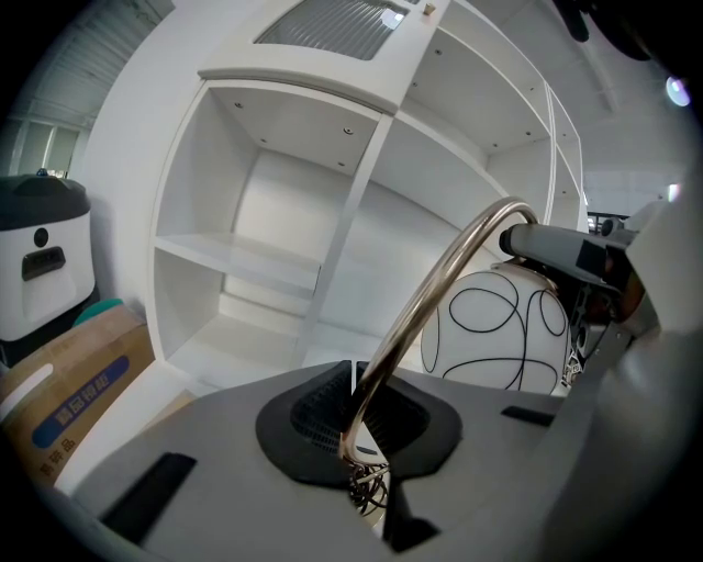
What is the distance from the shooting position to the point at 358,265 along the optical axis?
44.9cm

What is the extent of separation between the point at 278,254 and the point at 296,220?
0.378 ft

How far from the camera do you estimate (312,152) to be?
0.292 meters

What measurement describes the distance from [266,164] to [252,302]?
0.375m

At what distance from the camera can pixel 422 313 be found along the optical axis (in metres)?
0.072

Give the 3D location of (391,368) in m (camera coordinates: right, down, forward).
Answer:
(0.019, 0.044, 0.075)

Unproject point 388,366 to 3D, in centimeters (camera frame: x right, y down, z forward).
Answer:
(1.7, 4.2, 7.5)

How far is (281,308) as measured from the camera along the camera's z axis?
1.469ft

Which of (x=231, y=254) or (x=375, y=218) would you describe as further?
(x=375, y=218)

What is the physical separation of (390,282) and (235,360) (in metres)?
0.443

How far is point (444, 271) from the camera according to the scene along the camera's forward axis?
73mm

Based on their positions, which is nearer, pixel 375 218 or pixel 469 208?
pixel 469 208

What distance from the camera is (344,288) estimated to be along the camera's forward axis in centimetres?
46.1

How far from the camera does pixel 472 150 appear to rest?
1.280 feet

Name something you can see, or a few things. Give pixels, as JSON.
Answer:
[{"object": "lamp", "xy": [503, 327]}]

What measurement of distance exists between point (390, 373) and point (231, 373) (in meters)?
0.359

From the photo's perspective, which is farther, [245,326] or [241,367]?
[245,326]

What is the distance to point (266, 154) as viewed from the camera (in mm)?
331
